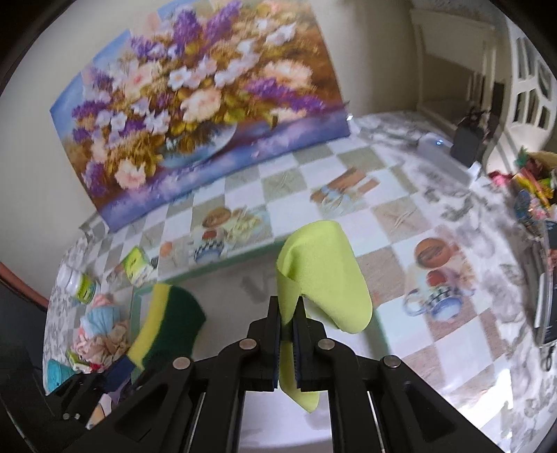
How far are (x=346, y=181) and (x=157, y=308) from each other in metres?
0.291

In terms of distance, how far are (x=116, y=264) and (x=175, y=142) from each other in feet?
0.918

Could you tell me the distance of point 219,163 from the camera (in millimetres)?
367

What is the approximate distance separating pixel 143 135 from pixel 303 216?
33.8 cm

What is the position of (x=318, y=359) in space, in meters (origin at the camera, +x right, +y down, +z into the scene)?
(0.013, 0.043, 0.072)

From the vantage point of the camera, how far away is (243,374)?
0.214 feet

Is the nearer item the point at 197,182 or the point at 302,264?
the point at 302,264

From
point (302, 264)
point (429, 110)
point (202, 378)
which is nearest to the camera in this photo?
point (202, 378)

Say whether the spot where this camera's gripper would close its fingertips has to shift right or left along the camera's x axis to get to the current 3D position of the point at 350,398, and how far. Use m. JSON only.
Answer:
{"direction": "right", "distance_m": 0.018}

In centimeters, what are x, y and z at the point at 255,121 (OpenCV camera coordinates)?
(-4.7, -21.7, 32.6)

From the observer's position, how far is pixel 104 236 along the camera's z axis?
435 mm

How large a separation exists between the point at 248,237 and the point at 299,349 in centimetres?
22.4

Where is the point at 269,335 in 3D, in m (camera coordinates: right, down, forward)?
(-0.005, 0.038, 0.085)

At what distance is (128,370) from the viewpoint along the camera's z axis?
0.133 meters

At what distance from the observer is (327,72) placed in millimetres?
277

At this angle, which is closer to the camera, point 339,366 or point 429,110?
point 339,366

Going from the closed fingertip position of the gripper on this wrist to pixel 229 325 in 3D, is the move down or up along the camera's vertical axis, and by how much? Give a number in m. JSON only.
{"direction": "down", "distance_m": 0.055}

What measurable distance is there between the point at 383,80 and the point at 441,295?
47.0cm

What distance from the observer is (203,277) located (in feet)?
0.894

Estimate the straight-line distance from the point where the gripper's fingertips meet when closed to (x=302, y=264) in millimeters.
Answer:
33

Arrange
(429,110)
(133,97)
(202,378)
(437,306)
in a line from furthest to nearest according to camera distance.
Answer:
(429,110)
(133,97)
(437,306)
(202,378)

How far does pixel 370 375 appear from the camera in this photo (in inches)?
2.44

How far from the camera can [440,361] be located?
14.7cm

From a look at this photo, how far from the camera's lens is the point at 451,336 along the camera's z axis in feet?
0.508

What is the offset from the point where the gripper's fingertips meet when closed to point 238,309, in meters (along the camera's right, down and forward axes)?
(-0.051, 0.037, 0.105)

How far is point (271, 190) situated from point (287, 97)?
0.564 feet
